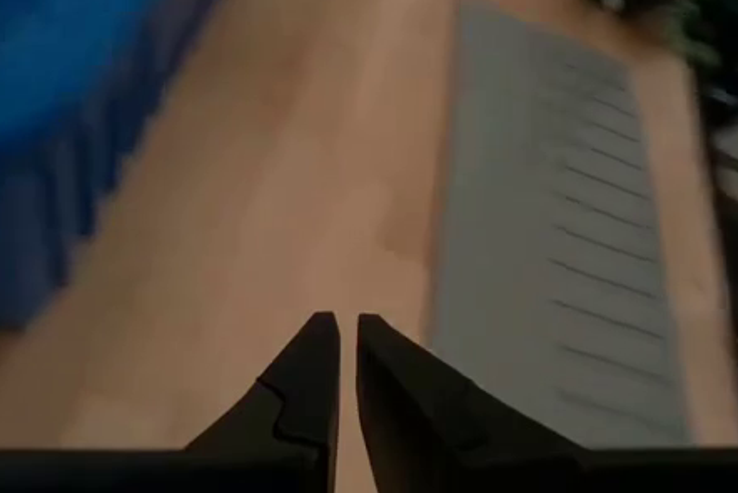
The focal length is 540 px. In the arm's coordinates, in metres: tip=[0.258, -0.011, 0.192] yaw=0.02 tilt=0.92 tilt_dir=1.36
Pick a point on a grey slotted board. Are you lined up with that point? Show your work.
Grey slotted board: at (553, 321)
Spot straight below the gripper: (205, 473)
Gap right in the image ≈ 0.244 m
Gap up in the image ≈ 0.111 m
Image right, in the arm's axes = (cos(yaw), sin(yaw)) = (cos(0.02), sin(0.02)) = (1.000, 0.020)
Image up, in the arm's axes = (-sin(yaw), cos(yaw)) = (-0.020, 1.000)
Move = gap right × image right + gap up × image up = 0.244 × (1.000, 0.020) + 0.111 × (-0.020, 1.000) = (0.242, 0.116) m
New position = tip + move = (0.258, -0.011) + (0.242, 0.116) = (0.500, 0.105) m
Distance to move = √(0.242² + 0.116²) = 0.268 m
Lined up (within 0.02 m)? 0.268 ≥ 0.02, so no
